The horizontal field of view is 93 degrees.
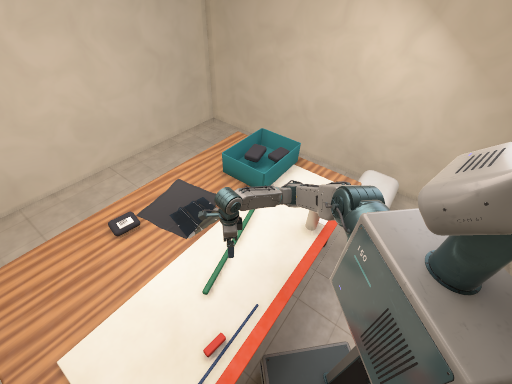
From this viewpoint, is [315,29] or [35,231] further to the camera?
[315,29]

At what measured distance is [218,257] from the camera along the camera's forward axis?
4.004 feet

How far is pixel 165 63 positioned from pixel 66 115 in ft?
4.092

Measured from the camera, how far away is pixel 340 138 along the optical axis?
113.99 inches

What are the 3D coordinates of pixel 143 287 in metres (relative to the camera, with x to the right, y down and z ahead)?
(-0.502, 0.426, 1.089)

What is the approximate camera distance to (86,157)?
267.4 cm

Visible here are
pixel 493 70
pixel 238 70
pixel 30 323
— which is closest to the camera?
pixel 30 323

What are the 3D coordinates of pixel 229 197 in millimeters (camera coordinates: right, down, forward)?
(-80, 16, 732)

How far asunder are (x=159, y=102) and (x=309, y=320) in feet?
9.678

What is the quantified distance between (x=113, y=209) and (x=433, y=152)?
9.174ft

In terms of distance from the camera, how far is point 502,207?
24.9 cm

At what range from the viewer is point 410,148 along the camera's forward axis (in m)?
2.498

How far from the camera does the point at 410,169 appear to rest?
8.548 ft

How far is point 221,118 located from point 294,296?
2.989m

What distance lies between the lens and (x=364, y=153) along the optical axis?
2.816m

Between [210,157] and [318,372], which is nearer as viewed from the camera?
[318,372]

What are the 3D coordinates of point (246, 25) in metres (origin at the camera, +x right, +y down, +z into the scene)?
(-0.111, -1.950, 2.857)

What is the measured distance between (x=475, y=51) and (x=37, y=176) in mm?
3956

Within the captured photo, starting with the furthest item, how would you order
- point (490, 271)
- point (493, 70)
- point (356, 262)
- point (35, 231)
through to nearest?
point (35, 231) > point (493, 70) > point (356, 262) > point (490, 271)

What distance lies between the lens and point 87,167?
8.952 feet

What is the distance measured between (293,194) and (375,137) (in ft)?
6.928

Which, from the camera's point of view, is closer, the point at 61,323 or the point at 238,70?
the point at 61,323

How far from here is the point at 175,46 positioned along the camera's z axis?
9.706ft
